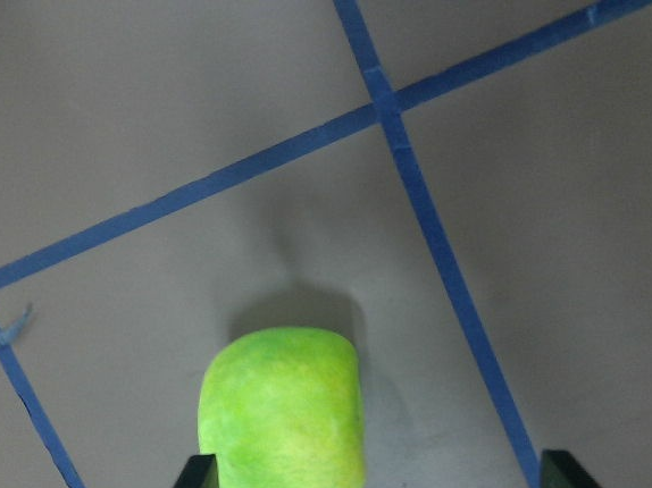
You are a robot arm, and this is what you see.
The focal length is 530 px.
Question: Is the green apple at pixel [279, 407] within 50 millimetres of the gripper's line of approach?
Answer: Yes

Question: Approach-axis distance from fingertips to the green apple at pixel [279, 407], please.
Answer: Close to 4.6 centimetres.

